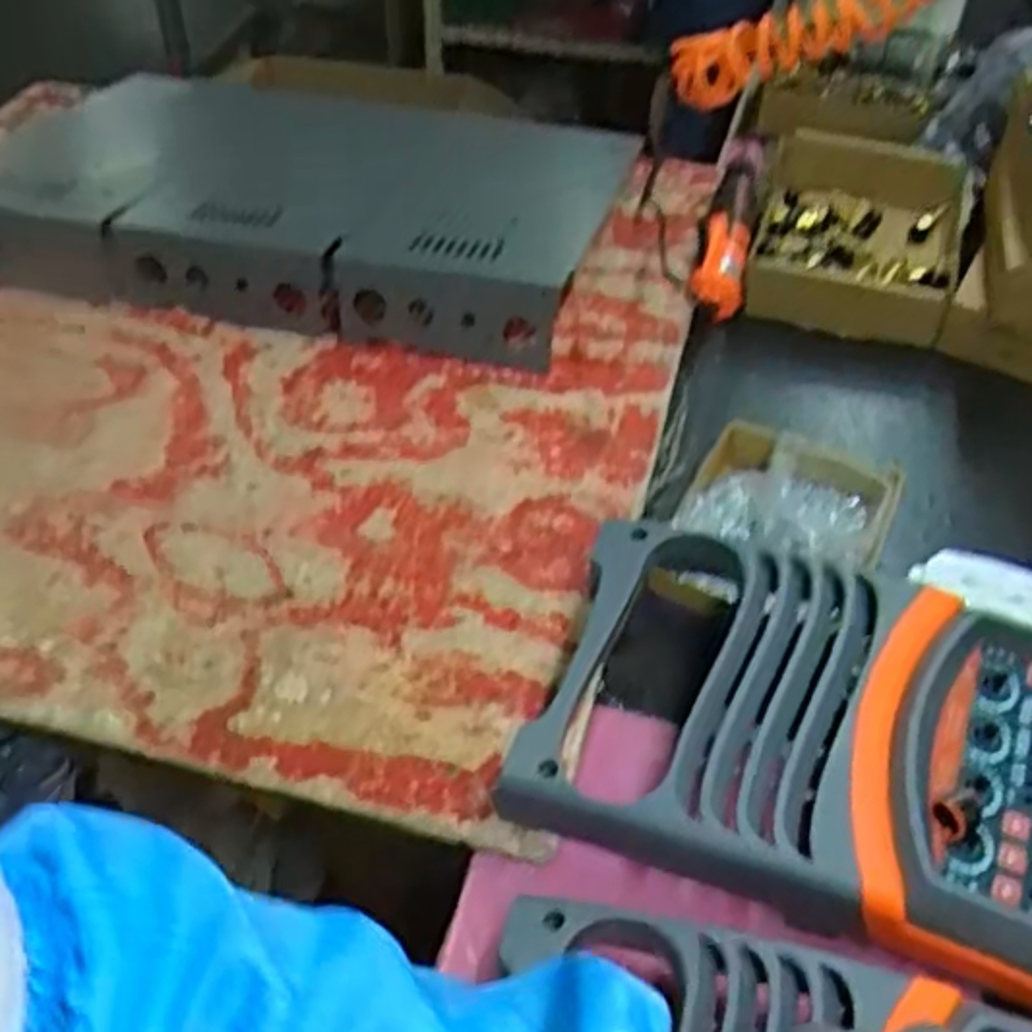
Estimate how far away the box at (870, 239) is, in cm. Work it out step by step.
Opposite edges: (758, 222), (960, 256)
Actual span ≈ 19.5 cm
Span in pixels = √((960 - 758)² + (256 - 222)²) = 205 px
Focal length ≈ 1100 px
Distance from the camera = focal length × actual span / span in pixels = 1100 × 19.5 / 205 = 104.6 cm
